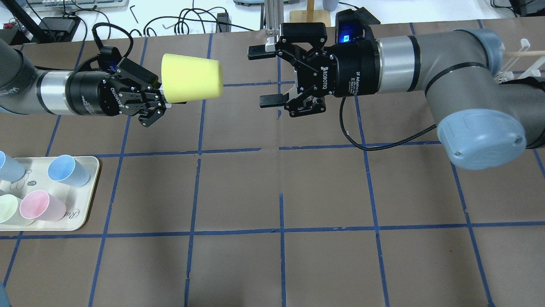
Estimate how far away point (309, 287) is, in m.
0.720
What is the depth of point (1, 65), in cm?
42.7
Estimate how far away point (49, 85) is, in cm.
47.5
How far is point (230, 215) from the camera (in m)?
0.806
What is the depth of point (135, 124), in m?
0.945
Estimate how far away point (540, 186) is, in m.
0.798
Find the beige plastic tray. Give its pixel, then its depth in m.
(55, 193), 0.865 m
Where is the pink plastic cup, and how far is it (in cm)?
(35, 204), 80.5 cm
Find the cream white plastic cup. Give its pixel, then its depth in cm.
(10, 212), 77.3 cm
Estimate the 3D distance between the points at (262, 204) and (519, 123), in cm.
60.5
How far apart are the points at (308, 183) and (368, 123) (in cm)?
26.5
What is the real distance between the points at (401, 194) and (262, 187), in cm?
37.9
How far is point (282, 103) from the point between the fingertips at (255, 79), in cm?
5.7
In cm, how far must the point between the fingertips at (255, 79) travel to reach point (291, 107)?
7.2
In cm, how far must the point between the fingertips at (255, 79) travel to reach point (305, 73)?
7.8
